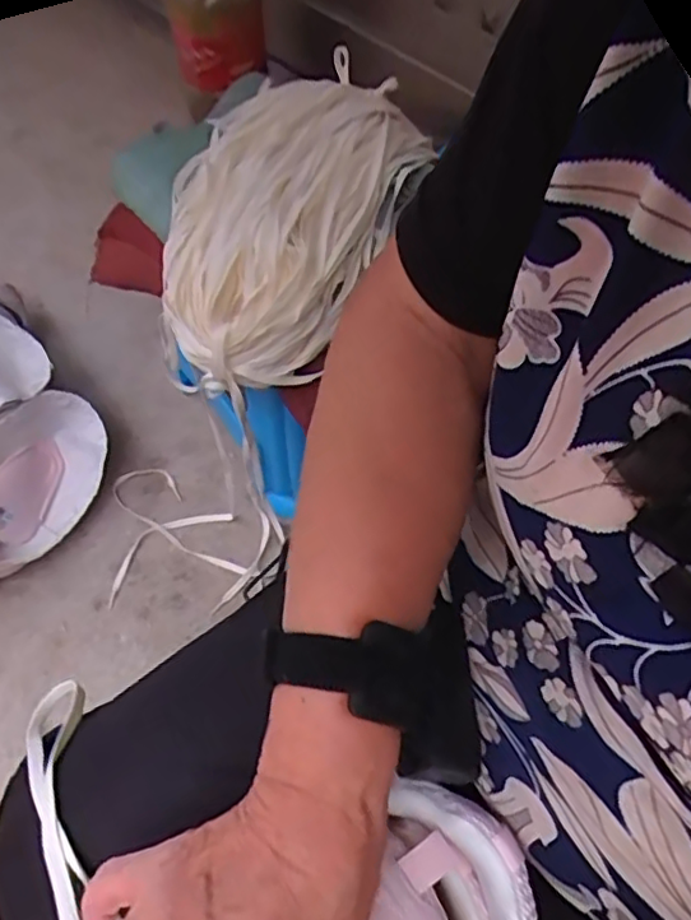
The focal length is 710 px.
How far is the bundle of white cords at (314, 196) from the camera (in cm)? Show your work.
Edge pixels: (339, 46), (170, 362)
True size ~ 36.1 cm
Apparent size = sqrt((339 - 170)**2 + (362 - 46)**2) = 358 px
Depth = focal length * true size / apparent size = 710 * 36.1 / 358 = 71.6 cm
